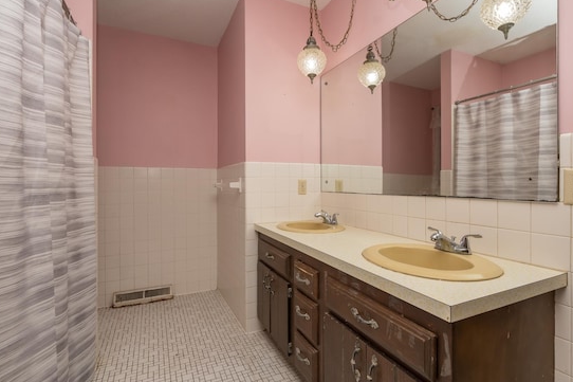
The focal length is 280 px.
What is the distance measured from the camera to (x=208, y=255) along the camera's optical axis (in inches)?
116

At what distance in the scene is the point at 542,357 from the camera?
89 centimetres

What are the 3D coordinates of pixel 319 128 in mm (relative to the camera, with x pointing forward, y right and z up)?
(2306, 283, 523)

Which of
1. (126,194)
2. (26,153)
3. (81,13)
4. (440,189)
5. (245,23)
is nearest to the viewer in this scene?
(26,153)

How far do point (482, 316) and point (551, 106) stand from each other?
79cm

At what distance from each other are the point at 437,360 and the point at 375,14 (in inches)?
74.6

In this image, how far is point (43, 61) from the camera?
119cm

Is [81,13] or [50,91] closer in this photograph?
[50,91]

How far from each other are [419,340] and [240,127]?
1.81 meters

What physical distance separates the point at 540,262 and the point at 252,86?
1898mm

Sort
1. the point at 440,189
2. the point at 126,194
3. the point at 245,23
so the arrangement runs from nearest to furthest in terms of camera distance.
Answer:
the point at 440,189 < the point at 245,23 < the point at 126,194

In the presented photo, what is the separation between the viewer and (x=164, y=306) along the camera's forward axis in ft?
8.47

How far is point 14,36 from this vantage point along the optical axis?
97 cm

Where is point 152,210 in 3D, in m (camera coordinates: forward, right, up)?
(2.77, -1.29, -0.18)

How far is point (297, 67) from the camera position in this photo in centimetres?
220

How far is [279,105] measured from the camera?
2.16 meters

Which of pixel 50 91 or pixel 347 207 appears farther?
pixel 347 207

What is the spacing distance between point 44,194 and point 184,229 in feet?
5.78

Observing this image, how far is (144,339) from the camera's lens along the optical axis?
2028 mm

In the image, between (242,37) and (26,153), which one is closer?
(26,153)

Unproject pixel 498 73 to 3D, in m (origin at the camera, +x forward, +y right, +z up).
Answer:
(1.10, 0.87, 0.48)

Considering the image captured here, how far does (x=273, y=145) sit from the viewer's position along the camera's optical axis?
213 centimetres

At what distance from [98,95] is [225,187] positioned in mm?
1423
